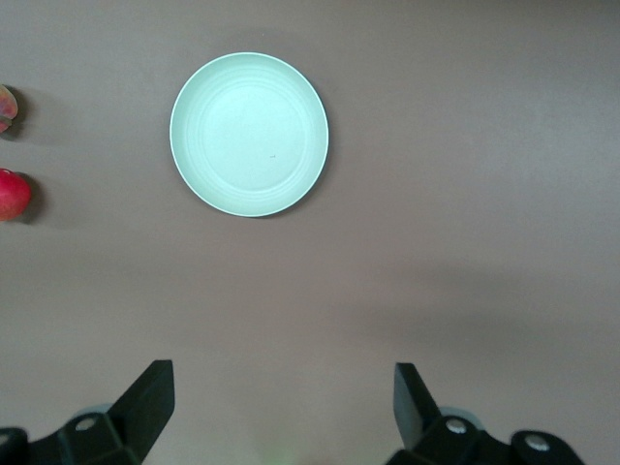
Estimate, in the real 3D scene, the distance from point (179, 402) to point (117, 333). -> 16.0 cm
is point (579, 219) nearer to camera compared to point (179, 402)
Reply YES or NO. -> YES
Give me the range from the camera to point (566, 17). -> 50.8 cm
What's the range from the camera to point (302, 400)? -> 63.7 cm
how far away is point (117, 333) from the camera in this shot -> 63.0 cm
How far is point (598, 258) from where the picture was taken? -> 57.0 cm
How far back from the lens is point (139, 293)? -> 61.4 cm
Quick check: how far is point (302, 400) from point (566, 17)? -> 69.6 cm
